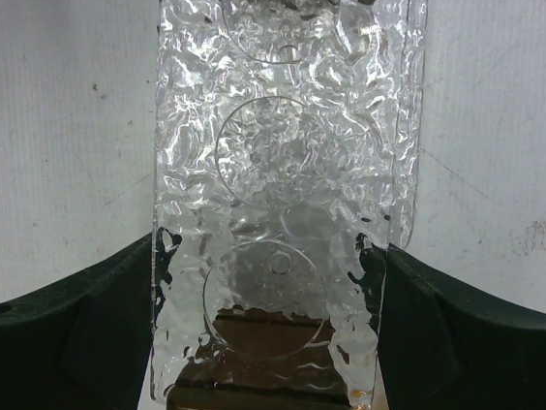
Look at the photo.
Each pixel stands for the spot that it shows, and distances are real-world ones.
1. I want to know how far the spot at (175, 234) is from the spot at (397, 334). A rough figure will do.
3 inches
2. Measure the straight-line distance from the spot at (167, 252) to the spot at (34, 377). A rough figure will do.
2 inches
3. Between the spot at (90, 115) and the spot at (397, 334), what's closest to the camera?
the spot at (397, 334)
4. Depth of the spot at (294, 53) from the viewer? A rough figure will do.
4 inches
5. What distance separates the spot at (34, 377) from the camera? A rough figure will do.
3 inches
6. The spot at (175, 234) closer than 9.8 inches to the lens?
yes
